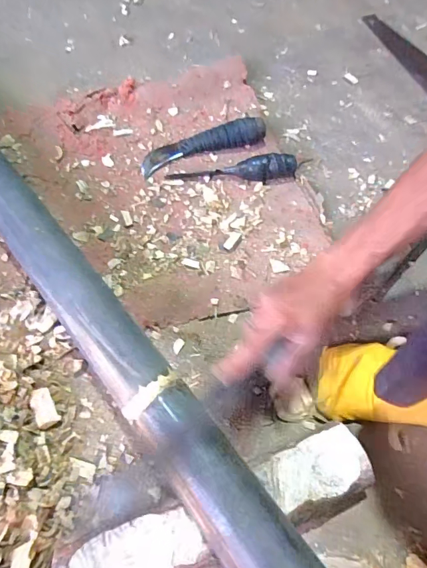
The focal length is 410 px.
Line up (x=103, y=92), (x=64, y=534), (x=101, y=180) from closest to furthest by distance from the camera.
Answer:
(x=64, y=534), (x=101, y=180), (x=103, y=92)

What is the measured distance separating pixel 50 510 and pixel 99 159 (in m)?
0.485

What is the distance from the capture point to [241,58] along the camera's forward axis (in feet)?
2.462

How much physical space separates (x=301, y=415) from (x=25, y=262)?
366 mm

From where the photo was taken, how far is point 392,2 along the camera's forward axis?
0.823 m

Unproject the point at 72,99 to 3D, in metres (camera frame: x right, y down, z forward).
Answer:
(-0.251, -0.329, 0.713)

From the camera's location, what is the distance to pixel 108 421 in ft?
1.585

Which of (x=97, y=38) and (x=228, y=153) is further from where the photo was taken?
(x=97, y=38)

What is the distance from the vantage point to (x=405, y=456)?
47.1 cm

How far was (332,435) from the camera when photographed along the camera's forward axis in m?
0.429

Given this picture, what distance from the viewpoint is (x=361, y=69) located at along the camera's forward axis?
742 mm

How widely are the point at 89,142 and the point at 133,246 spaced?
0.730ft

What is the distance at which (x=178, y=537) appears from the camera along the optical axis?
0.378m

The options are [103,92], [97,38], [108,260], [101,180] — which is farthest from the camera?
[97,38]

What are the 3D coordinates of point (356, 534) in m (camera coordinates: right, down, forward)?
(0.147, 0.258, 0.439)

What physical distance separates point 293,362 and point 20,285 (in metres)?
0.367

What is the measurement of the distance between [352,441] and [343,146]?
1.522 feet

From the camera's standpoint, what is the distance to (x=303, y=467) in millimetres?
415

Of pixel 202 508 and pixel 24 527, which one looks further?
pixel 24 527

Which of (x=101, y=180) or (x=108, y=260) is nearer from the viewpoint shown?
(x=108, y=260)

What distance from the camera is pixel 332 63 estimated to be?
744 mm

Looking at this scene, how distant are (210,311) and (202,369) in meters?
0.074

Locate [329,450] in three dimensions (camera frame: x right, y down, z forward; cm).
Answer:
(11.6, 16.7, 42.4)
